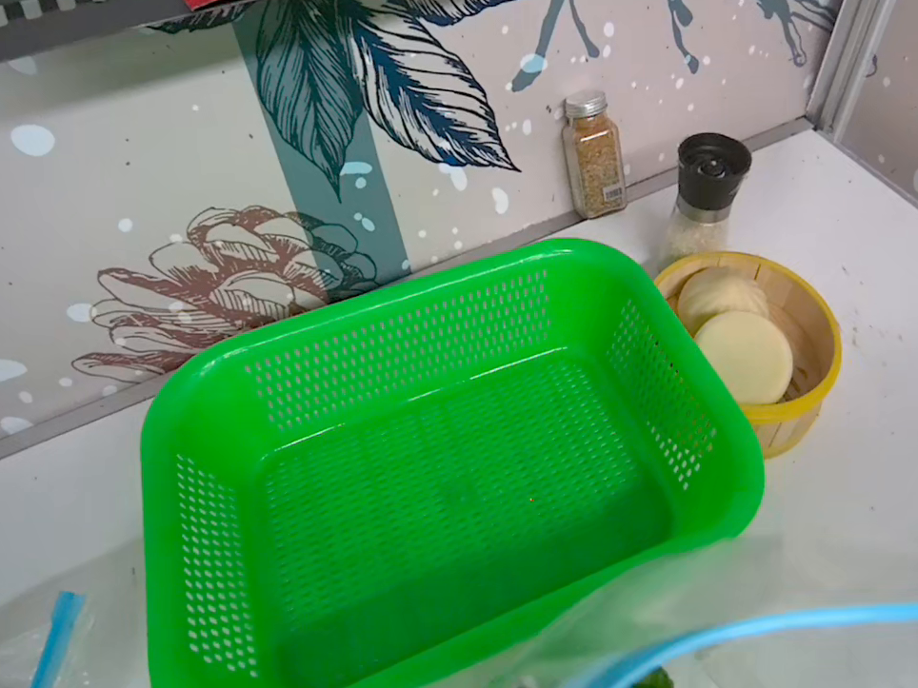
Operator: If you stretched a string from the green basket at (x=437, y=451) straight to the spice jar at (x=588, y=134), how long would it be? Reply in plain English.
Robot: I get 337 millimeters.
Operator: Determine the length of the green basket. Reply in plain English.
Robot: Roughly 376 millimeters at its longest.
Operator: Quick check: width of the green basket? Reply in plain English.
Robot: About 263 millimeters, judging by the image.
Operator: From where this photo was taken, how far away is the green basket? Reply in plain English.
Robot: About 524 millimeters from the camera.
